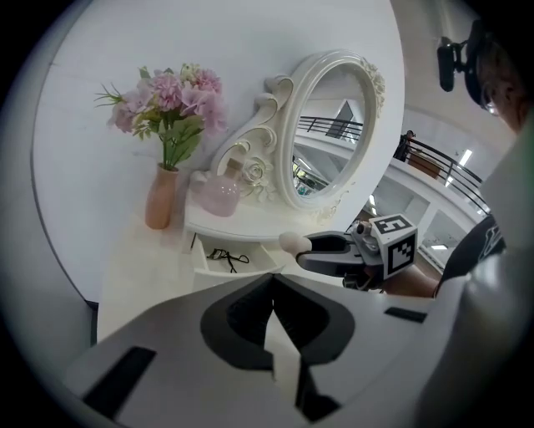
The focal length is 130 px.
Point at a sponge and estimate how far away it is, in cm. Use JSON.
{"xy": [290, 243], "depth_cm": 19.3}
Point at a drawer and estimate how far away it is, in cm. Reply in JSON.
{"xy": [237, 270], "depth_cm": 24.7}
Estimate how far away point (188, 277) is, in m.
0.18
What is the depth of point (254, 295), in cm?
7.9
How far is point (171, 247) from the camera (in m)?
0.21
